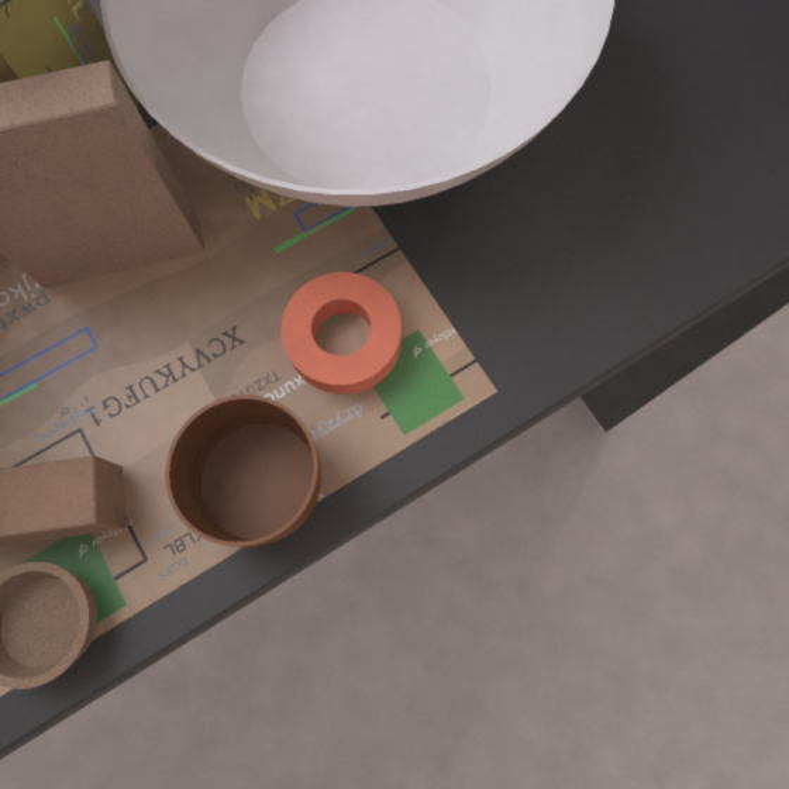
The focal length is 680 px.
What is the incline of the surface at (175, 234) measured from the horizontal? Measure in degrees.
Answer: Approximately 90°.
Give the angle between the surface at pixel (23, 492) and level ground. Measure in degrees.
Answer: Approximately 0°.
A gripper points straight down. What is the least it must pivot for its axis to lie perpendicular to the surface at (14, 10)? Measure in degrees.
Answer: Approximately 90°.
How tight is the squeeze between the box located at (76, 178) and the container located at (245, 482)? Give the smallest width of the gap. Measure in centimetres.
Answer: Approximately 10.2cm.
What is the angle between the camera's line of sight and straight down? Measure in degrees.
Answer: Approximately 15°.
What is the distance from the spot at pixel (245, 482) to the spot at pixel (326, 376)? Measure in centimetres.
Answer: Approximately 6.9cm.
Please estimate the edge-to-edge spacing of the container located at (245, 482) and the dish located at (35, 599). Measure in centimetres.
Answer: Approximately 6.1cm.
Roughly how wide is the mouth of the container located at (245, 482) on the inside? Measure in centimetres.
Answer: Approximately 6.7cm.
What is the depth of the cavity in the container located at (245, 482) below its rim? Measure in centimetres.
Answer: Approximately 4.1cm.
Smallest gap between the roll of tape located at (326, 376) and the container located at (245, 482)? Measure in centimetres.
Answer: Approximately 2.3cm.
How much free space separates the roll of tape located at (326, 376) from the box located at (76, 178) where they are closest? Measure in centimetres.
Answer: Approximately 6.5cm.
